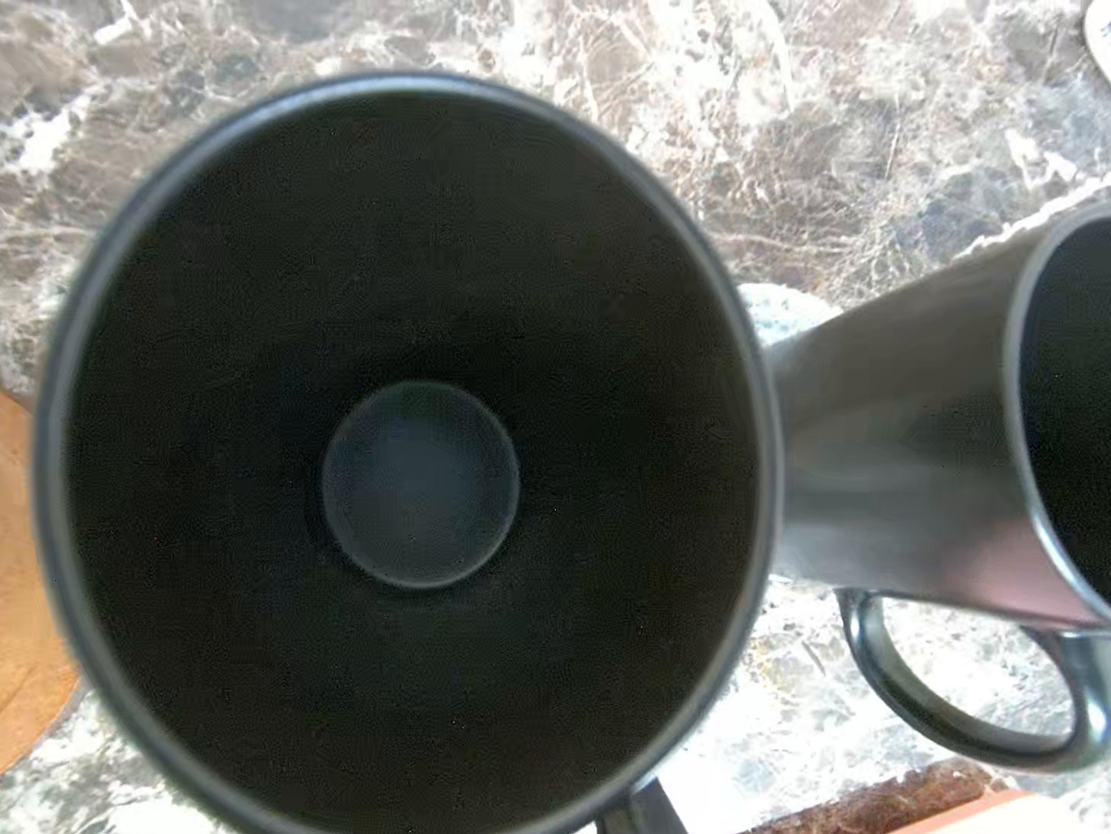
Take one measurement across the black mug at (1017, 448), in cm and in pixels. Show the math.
Real size ≈ 12.1 cm
Edges: (1012, 240), (1026, 769)
Size in pixels = √((1026 - 1012)² + (769 - 240)²) = 529 px
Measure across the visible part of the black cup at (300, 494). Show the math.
Real size ≈ 8.5 cm
Edges: (35, 494), (777, 496)
Size in pixels = √((777 - 35)² + (496 - 494)²) = 742 px
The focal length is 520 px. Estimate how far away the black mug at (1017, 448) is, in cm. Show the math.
Depth = focal length · real size / size in pixels = 520 · 12.1 / 529 = 11.9 cm
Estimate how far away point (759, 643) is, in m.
0.192
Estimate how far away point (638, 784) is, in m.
0.064
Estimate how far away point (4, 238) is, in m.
0.144
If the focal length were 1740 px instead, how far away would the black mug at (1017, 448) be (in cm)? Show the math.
Depth = focal length · real size / size in pixels = 1740 · 12.1 / 529 = 39.8 cm
